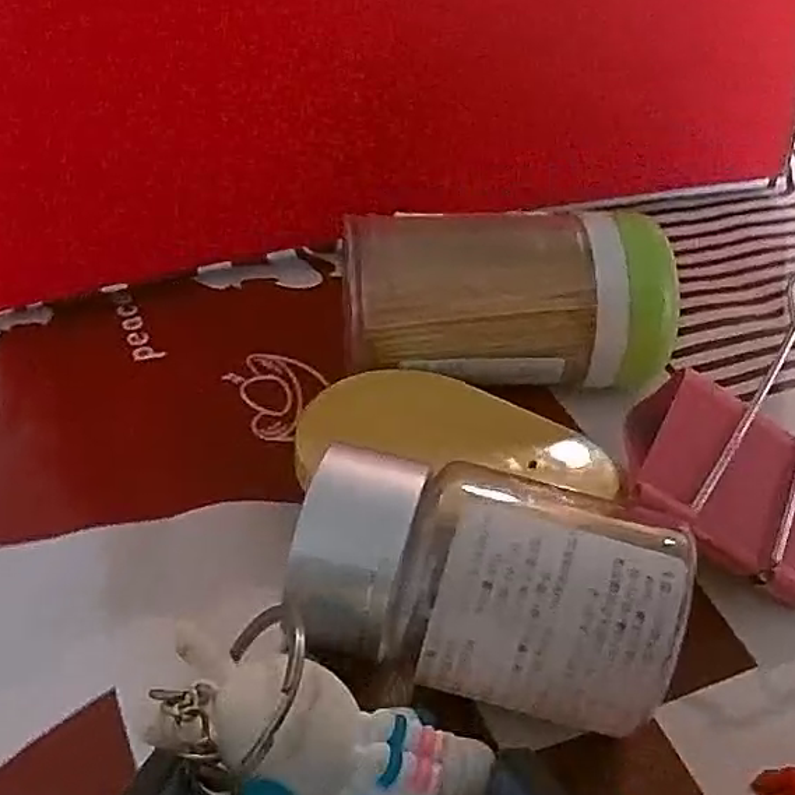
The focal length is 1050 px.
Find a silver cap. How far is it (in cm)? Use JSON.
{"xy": [356, 513], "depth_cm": 17.4}
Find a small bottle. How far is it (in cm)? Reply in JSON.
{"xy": [520, 594], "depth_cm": 16.7}
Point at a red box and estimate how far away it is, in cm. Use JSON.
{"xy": [194, 46], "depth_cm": 23.7}
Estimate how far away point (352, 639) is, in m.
0.174
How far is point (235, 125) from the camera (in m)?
0.256
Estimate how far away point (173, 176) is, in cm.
26.1
